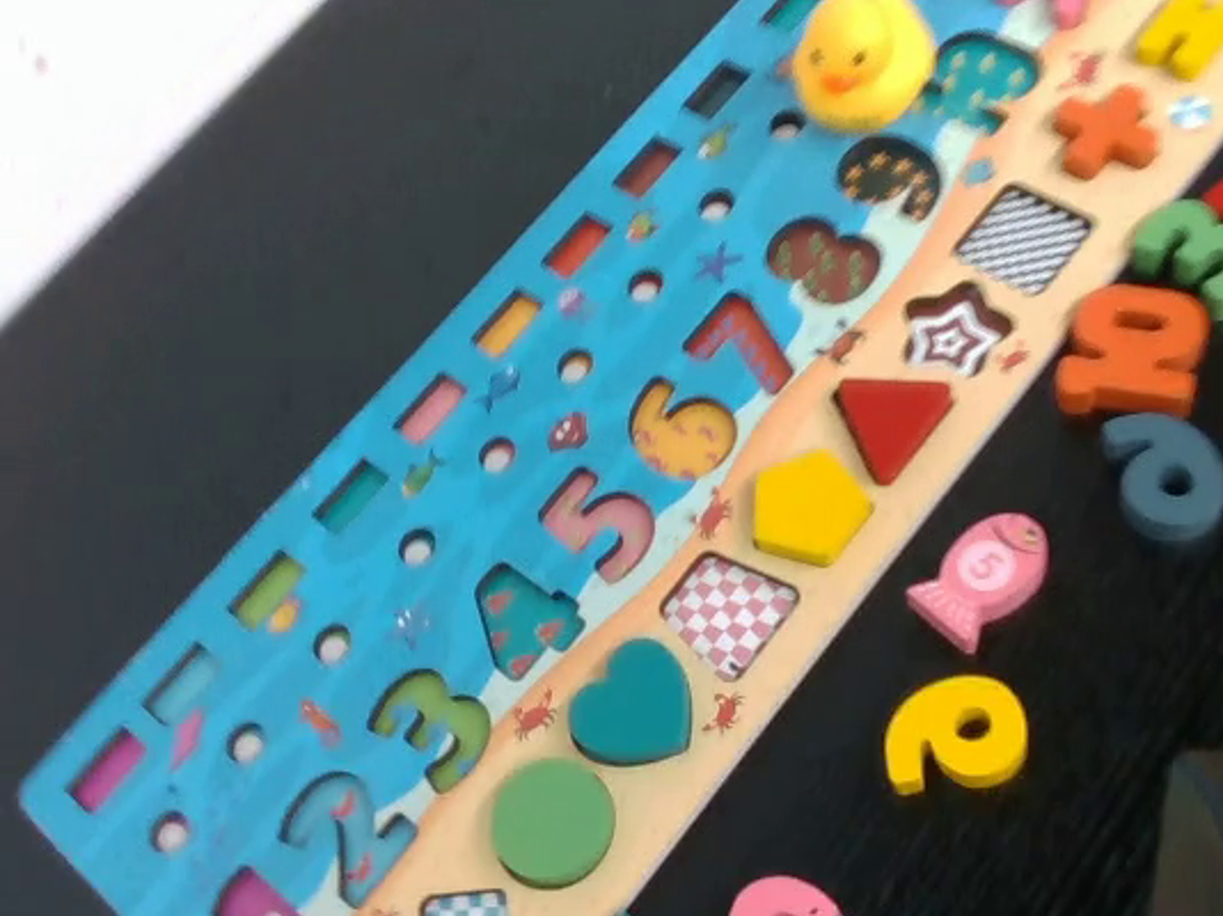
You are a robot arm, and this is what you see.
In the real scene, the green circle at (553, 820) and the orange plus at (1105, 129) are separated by 0.280 m, point to point.
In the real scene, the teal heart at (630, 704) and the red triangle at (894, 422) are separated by 0.116 m, point to point.
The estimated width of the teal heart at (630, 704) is 0.035 m.
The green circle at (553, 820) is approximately 0.036 m in width.
